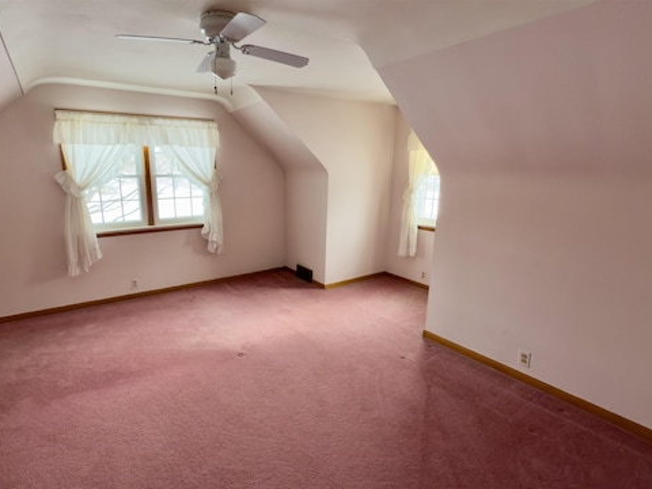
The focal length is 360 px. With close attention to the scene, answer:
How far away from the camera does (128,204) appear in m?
3.86

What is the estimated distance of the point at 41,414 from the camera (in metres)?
2.12

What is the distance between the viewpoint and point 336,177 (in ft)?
14.4

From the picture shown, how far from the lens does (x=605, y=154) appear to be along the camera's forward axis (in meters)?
2.24

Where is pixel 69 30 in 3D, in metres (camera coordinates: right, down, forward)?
(-1.49, -1.24, 1.96)

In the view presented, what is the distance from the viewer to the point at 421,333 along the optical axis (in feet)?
11.6

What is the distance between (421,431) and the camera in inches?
89.1

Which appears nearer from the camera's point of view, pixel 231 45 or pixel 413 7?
pixel 413 7

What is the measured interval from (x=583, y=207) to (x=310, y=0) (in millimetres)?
2044

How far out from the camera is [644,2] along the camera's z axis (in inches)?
59.8

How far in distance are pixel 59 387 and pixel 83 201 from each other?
1.85 metres

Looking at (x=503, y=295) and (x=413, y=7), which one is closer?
(x=413, y=7)

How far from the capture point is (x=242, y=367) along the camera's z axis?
280cm

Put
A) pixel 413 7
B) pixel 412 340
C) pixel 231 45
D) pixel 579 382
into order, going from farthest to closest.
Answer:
pixel 412 340
pixel 579 382
pixel 231 45
pixel 413 7

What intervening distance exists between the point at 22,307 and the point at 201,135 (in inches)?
102

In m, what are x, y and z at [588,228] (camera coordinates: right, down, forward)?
(1.62, -0.10, 2.47)

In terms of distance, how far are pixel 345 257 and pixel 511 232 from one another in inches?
88.0

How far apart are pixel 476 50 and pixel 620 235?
1.39m

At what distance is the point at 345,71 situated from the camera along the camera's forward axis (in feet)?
9.89

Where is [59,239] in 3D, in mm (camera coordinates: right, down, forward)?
(-2720, -49, 3431)

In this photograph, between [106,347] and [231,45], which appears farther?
[106,347]

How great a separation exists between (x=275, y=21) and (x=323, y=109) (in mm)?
2161

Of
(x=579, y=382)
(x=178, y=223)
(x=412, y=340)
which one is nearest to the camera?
(x=579, y=382)
